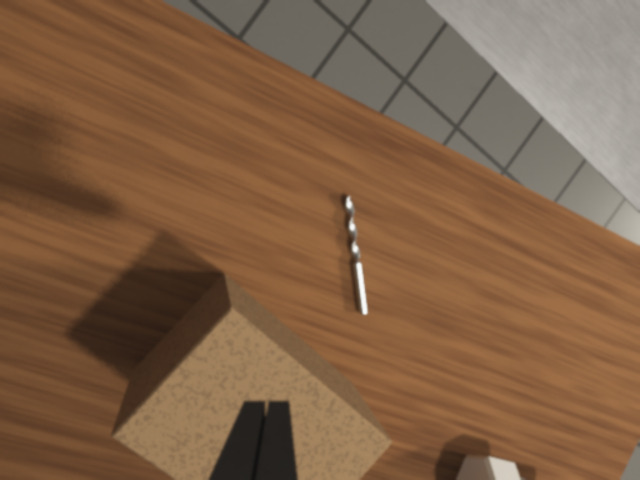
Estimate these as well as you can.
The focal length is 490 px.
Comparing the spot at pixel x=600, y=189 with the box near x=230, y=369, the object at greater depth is the spot at pixel x=600, y=189.
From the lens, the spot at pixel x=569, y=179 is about 262 mm away.
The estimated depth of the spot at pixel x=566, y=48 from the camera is 1022 mm.
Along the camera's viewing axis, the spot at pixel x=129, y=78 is 204 mm out.
